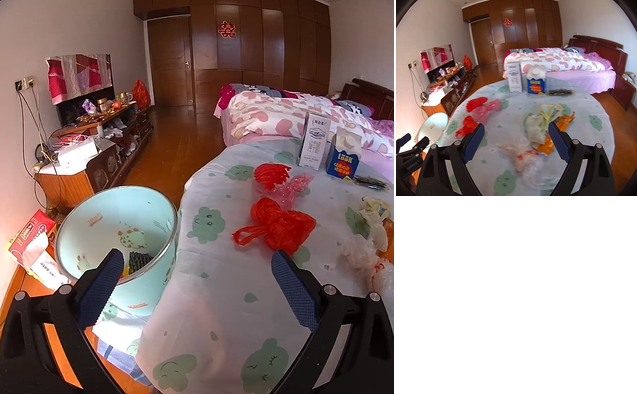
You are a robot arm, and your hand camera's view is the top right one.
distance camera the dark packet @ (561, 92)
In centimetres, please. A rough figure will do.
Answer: Approximately 34 centimetres.
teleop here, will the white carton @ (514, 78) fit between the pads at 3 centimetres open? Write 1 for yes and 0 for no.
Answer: 0
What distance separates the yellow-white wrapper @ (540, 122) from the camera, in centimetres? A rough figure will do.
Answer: Maybe 21 centimetres.
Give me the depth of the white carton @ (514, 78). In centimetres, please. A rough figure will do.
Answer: Roughly 37 centimetres.
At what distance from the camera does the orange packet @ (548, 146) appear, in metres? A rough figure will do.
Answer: Its depth is about 0.17 metres.
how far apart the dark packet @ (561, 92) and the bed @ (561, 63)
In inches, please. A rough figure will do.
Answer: Approximately 31 inches.
